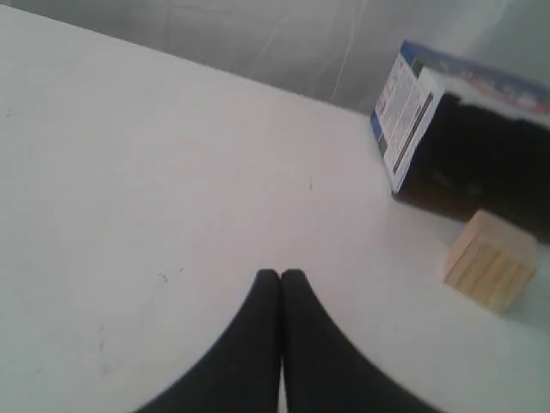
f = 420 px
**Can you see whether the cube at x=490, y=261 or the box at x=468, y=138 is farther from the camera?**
box

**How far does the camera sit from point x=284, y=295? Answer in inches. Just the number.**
3.9

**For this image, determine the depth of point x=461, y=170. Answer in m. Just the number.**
0.537

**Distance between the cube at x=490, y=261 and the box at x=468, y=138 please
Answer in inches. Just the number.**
6.3

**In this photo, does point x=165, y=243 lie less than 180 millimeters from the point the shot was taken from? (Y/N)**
N

